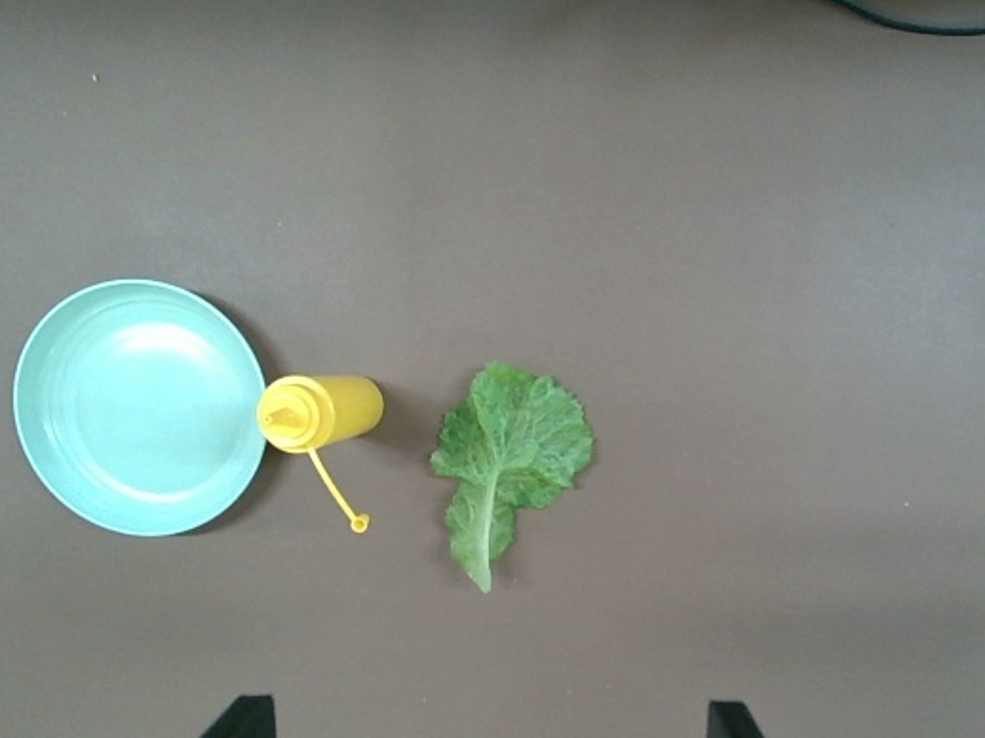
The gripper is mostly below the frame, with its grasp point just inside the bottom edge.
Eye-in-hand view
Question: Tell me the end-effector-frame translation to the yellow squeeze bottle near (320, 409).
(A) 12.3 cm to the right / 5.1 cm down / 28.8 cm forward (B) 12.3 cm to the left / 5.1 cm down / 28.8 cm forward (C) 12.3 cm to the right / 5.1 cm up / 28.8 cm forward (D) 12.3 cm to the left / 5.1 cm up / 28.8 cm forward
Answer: D

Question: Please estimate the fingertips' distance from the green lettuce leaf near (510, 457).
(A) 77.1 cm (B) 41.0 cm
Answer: B

